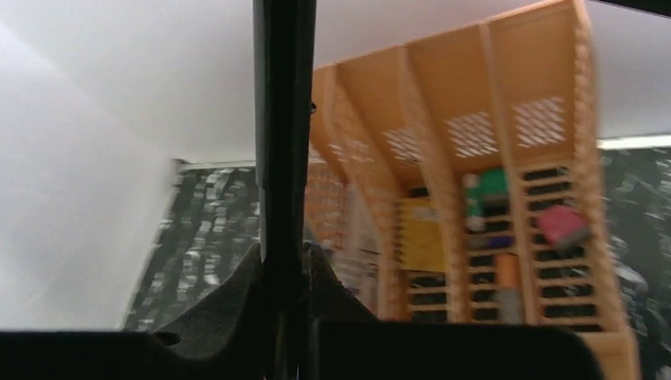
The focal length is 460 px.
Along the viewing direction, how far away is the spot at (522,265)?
Around 548mm.
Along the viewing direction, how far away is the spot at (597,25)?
Around 519mm.
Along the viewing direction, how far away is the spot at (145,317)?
Around 805mm.
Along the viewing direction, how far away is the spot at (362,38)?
Around 596mm.
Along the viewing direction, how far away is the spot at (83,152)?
Around 816mm.
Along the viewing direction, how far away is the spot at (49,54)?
Around 747mm.
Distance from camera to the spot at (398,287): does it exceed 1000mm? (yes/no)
No.
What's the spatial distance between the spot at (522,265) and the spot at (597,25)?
Around 278mm.
